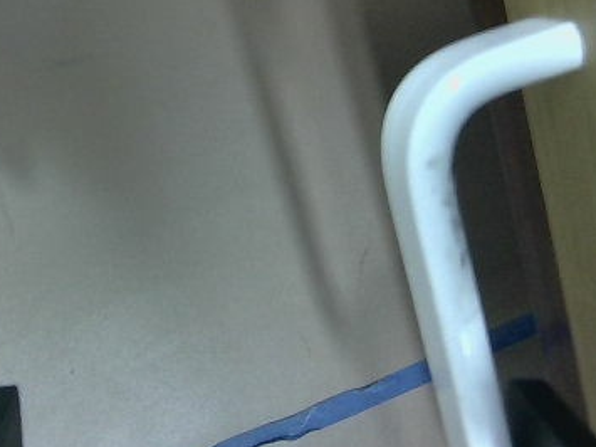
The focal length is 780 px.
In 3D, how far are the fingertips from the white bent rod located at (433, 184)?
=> 5.7 centimetres
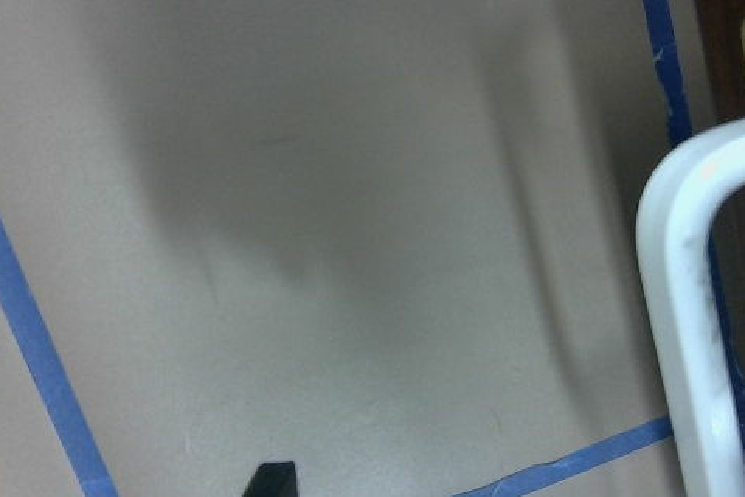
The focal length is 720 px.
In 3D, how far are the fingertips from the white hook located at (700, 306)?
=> 5.8 centimetres
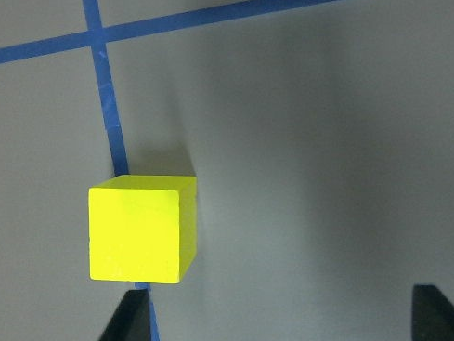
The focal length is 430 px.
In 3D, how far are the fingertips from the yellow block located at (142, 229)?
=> 9.5 centimetres
